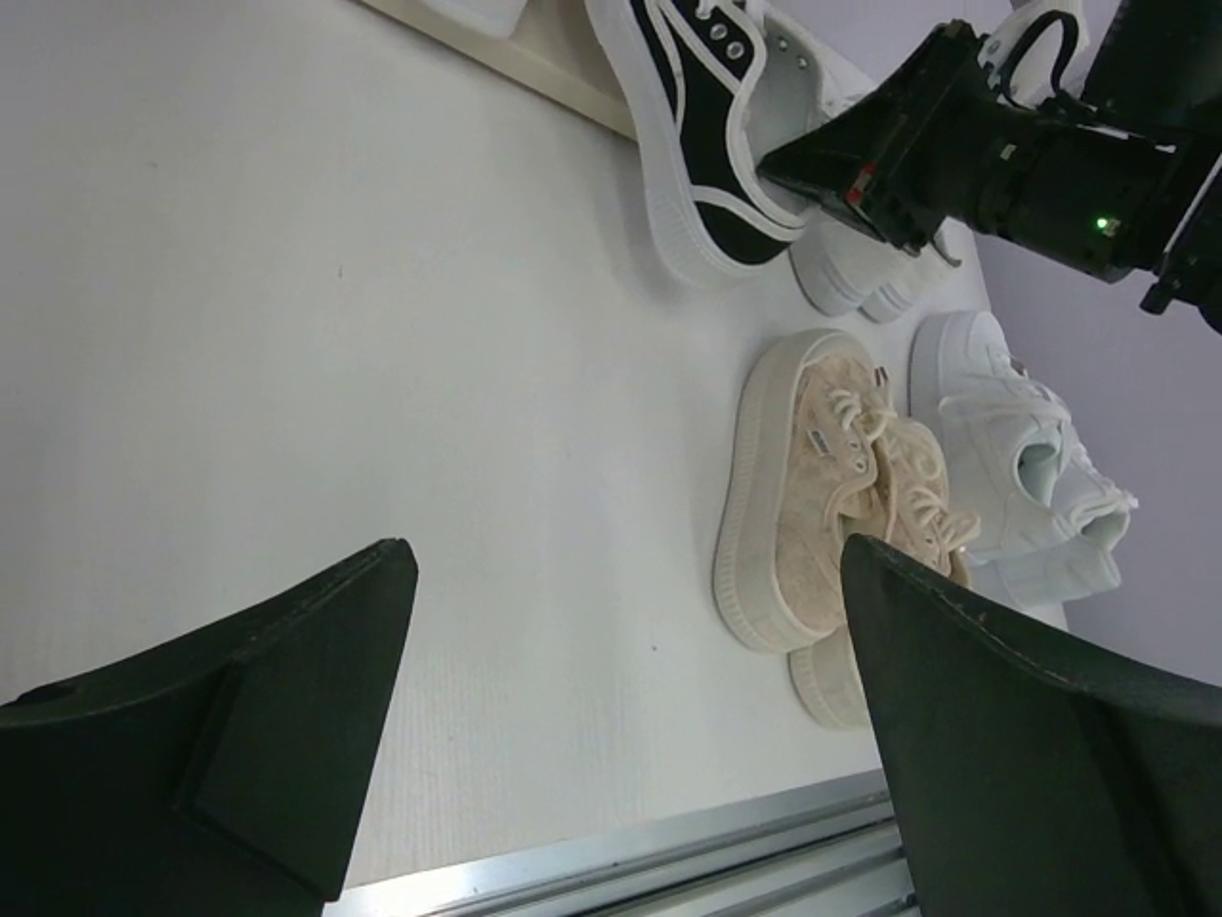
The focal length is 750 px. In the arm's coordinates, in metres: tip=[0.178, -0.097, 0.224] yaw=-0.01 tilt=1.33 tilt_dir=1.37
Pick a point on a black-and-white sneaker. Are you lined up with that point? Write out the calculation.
Black-and-white sneaker: pixel (718, 75)
Going straight down, the gripper lands at: (306, 662)
Error right in the image ≈ 0.131 m
Error up in the image ≈ 0.310 m
Image right, in the arm's axes = (cos(yaw), sin(yaw)) = (cos(-0.01), sin(-0.01)) = (1.000, -0.010)
Image up, in the arm's axes = (-sin(yaw), cos(yaw)) = (0.010, 1.000)
Move = error right * image right + error up * image up = 0.131 * (1.000, -0.010) + 0.310 * (0.010, 1.000) = (0.134, 0.309) m
Goal = tip + move = (0.178, -0.097) + (0.134, 0.309) = (0.312, 0.212) m
Length of the move = sqrt(0.134^2 + 0.309^2) = 0.337 m
Lined up (within 0.02 m)? 0.337 >= 0.02, so no
